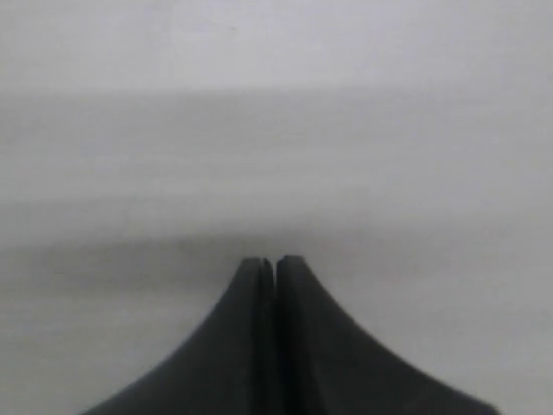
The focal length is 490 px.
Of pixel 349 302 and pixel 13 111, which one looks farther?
pixel 349 302

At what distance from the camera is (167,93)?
0.783ft

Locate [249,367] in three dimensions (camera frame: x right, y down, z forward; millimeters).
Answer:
(-4, 22, 71)

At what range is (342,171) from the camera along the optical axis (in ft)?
0.843

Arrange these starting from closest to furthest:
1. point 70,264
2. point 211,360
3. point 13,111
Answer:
point 211,360 → point 13,111 → point 70,264

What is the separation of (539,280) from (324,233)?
0.411 ft

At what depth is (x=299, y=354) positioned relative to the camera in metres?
0.078

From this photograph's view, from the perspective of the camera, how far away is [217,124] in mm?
245

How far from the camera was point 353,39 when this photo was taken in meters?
0.240

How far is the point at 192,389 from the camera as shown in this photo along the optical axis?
0.212ft

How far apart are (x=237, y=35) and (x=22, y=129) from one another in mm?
112

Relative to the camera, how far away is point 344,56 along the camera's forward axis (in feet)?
0.795

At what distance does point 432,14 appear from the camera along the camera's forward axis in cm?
24.1

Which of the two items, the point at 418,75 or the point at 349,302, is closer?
the point at 418,75

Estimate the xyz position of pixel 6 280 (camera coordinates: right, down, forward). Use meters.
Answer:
(-0.137, 0.037, 0.255)

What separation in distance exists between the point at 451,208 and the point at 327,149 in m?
0.075

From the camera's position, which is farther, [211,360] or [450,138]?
[450,138]

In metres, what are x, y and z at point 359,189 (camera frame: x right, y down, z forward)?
(0.043, -0.009, 0.260)

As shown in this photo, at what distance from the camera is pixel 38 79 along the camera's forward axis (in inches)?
9.14

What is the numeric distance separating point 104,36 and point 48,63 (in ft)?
0.095

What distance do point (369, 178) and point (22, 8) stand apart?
0.607ft

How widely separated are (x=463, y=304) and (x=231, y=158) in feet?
0.502

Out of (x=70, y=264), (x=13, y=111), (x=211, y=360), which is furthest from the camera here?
(x=70, y=264)
